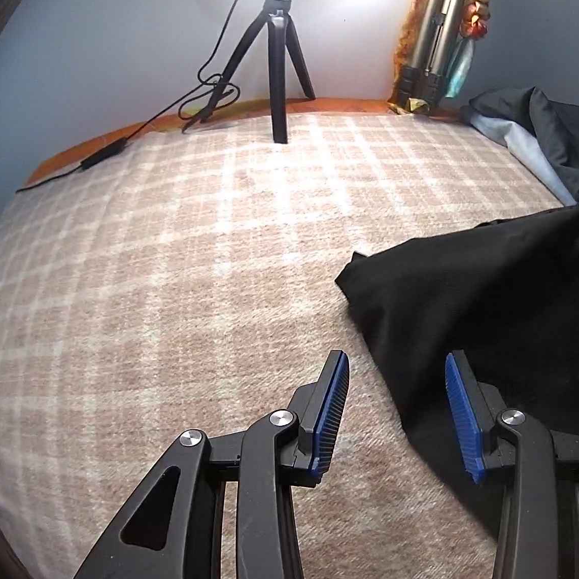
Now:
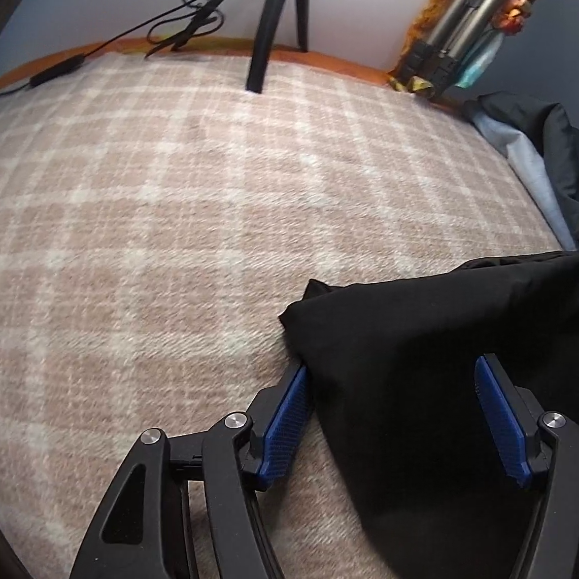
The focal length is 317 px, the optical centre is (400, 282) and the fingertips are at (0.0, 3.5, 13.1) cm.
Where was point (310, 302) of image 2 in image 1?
[354, 264]
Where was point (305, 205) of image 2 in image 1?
[340, 216]
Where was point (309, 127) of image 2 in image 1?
[331, 161]
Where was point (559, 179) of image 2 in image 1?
[551, 152]
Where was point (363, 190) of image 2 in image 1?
[382, 198]
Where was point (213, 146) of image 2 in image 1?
[263, 188]
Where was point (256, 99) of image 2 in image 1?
[285, 148]
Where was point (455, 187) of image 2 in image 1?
[460, 181]
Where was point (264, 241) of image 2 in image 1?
[314, 244]
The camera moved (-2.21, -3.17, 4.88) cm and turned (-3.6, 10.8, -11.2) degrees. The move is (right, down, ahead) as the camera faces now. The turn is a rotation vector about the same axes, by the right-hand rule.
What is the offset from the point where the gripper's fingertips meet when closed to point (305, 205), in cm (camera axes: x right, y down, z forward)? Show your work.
In image 1: (340, 216)
Lens distortion: small
Without the rotation = (340, 216) rotated by (3.6, -10.8, 11.2) degrees = (291, 174)
Disparity in y = 174 - 205 = -31 px
Pixels from centre = 174 - 282 = -108 px
Depth = (focal length * move down - pixels from centre * move ahead) / disparity = (317 * (-3.17) - (-108) * 4.88) / (-31) = (-1004.89 - (-527.04)) / (-31) = -477.85 / (-31) = 15.4 cm
Right of the camera: about -4.8 cm
Down from the camera: about -3.9 cm
From the fingertips = (right, down, depth) - fingertips = (-4.8, -3.9, 15.4) - (0.0, 3.5, 13.1) = (-4.8, -7.4, 2.3) cm
Is that point where the fingertips would close? no
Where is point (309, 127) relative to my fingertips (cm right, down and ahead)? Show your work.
In image 1: (331, 161)
Lens distortion: too large to triangulate
Estimated depth: about 19.8 cm
Right of the camera: about -6.4 cm
Down from the camera: about -11.0 cm
From the fingertips = (right, down, depth) - fingertips = (-6.4, -11.0, 19.8) - (0.0, 3.5, 13.1) = (-6.4, -14.5, 6.7) cm
Is that point where the fingertips would close? no
